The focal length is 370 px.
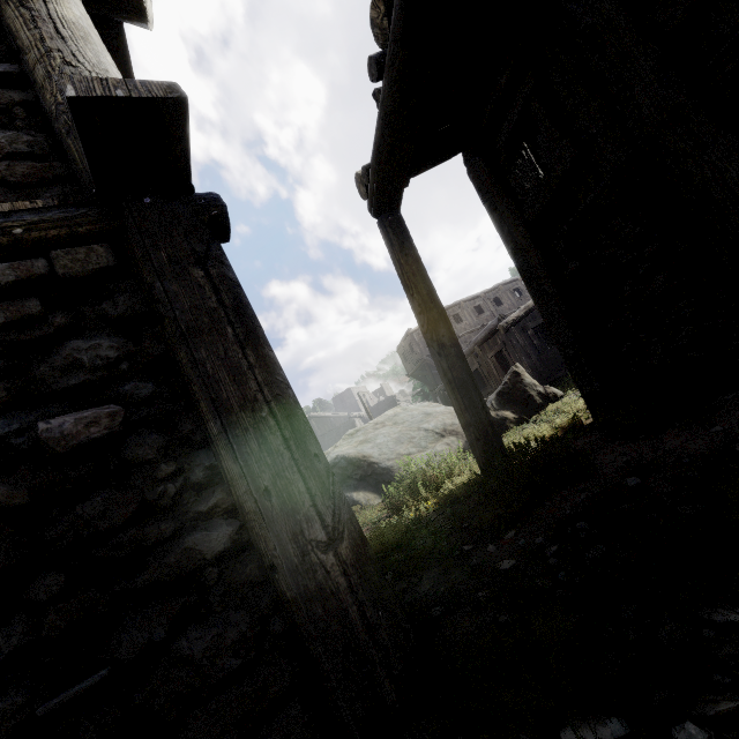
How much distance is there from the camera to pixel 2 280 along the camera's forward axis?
1.74 m

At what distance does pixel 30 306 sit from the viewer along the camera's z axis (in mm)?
1777

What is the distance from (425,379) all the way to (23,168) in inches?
1503

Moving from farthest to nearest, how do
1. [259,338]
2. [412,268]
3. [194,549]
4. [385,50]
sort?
[412,268]
[385,50]
[259,338]
[194,549]

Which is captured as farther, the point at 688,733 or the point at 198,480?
the point at 198,480

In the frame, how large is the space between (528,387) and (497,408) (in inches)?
42.6

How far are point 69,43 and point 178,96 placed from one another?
1441mm

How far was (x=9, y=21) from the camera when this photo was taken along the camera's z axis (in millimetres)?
2451

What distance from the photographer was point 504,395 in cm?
977

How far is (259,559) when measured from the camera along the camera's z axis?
175cm

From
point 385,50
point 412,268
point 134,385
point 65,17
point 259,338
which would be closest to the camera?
point 134,385

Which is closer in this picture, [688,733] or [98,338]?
[688,733]

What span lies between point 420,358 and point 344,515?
30830 mm

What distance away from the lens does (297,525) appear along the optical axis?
173 centimetres

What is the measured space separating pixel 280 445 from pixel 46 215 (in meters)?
1.73

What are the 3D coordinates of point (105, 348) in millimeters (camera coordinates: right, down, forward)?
(-1317, -107, 1845)

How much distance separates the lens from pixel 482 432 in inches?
199

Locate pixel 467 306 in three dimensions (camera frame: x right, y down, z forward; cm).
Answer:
(860, -555, 3256)

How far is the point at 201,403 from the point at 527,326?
1398 centimetres

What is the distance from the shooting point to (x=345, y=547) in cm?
180

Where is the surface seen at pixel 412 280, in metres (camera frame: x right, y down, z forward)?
(0.65, -1.34, 5.52)

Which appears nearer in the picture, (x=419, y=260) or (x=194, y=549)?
(x=194, y=549)

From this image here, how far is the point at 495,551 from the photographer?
280 centimetres
